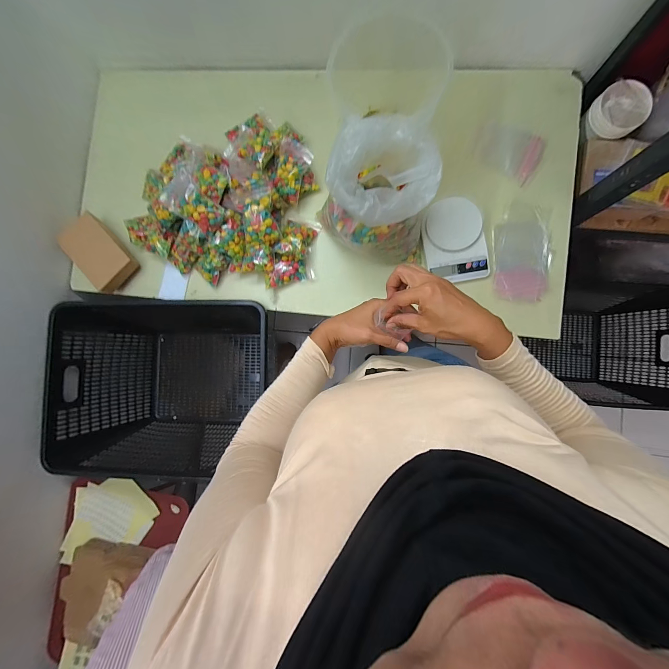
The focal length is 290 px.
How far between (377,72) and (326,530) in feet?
2.73

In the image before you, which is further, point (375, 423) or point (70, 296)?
point (70, 296)

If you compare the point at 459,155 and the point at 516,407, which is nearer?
the point at 516,407

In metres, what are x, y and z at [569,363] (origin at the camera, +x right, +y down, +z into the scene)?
(1.069, 0.131, 1.304)

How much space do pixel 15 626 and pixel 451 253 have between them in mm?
1406

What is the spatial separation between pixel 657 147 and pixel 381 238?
44.6 centimetres

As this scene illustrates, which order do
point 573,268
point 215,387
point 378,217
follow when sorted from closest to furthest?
1. point 378,217
2. point 215,387
3. point 573,268

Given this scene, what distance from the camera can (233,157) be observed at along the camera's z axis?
68.2 cm

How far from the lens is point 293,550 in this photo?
0.19 meters

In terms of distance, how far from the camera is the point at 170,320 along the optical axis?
1036 mm

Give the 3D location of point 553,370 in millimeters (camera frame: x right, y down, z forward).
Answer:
(1033, 168, 1350)

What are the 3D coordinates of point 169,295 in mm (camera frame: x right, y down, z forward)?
(-425, -99, 740)

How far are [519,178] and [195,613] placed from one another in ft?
2.76

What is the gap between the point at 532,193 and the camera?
625 mm

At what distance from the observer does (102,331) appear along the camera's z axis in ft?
2.79

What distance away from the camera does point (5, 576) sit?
0.70 meters

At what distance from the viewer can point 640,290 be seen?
1.05m

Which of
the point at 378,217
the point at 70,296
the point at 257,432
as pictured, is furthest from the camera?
the point at 70,296

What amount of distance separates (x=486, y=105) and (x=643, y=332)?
1.05 meters

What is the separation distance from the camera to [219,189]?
602 mm

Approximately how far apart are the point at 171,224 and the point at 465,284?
2.262 ft

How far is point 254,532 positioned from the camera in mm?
210

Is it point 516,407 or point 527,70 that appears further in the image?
point 527,70
